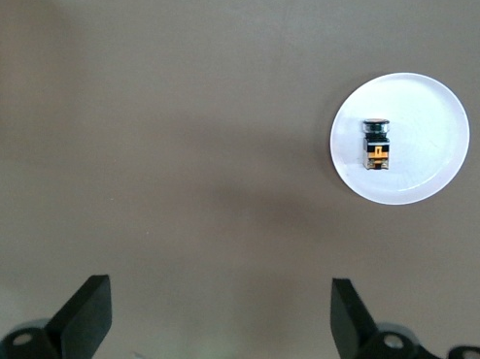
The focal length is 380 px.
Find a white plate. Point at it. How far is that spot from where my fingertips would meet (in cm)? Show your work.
Where the fingertips would meet: pixel (224, 287), depth ≈ 16.4 cm
White plate: pixel (428, 127), depth ≈ 52.0 cm
Forward = object depth - fingertip depth = 52.0 - 16.4 = 35.6 cm
Right of the fingertips ≈ 26.1 cm
Down from the fingertips ≈ -9.2 cm
Straight-line distance = √(forward² + right² + down²) = √(35.6² + 26.1² + (-9.2)²) = 45.1 cm
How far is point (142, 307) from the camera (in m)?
0.641
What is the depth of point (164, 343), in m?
0.652
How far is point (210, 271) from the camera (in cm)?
61.1
